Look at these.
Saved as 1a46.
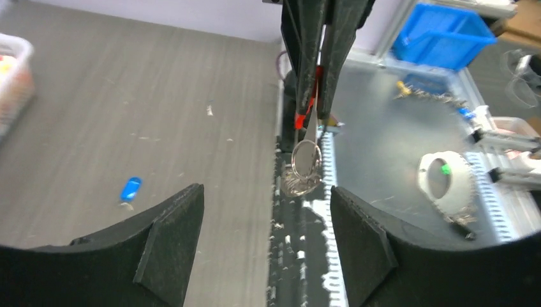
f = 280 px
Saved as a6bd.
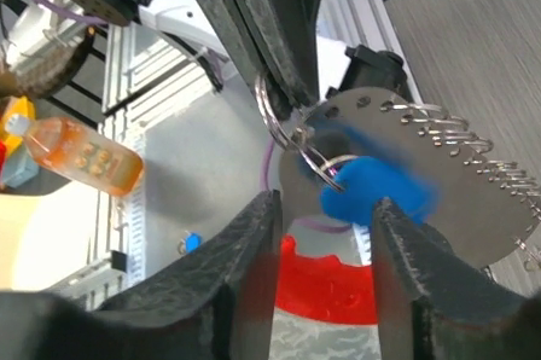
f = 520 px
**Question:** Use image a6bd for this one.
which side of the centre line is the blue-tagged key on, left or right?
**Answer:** right

